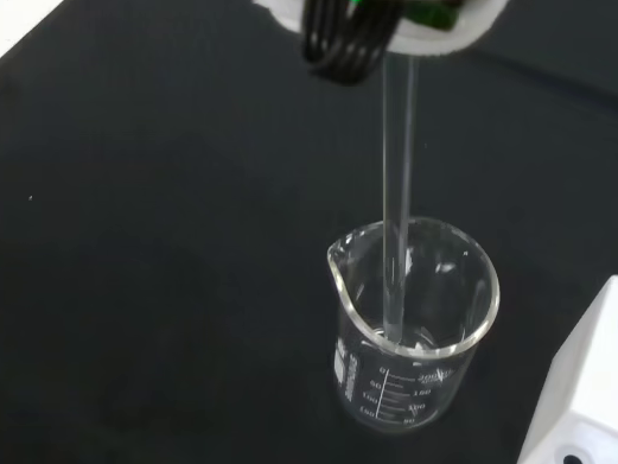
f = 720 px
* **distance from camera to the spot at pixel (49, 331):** 40 centimeters
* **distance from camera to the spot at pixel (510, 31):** 55 centimeters
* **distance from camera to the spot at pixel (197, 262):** 43 centimeters
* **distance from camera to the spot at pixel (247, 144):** 48 centimeters
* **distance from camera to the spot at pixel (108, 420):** 37 centimeters
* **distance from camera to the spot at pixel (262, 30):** 55 centimeters
